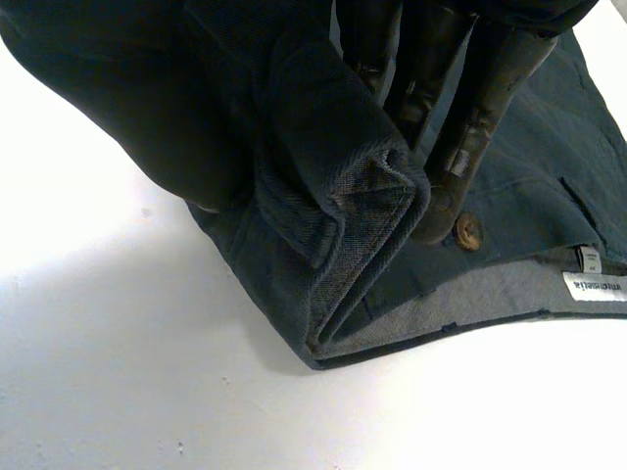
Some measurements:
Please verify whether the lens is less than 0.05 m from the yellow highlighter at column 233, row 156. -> I can't see the yellow highlighter here.
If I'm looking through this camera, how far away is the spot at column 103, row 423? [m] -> Relative to the camera, the spot at column 103, row 423 sits at a depth of 0.119 m.
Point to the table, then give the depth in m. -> column 148, row 373, 0.128 m
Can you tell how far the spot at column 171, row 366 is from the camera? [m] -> From the viewpoint of this photo, the spot at column 171, row 366 is 0.131 m away.
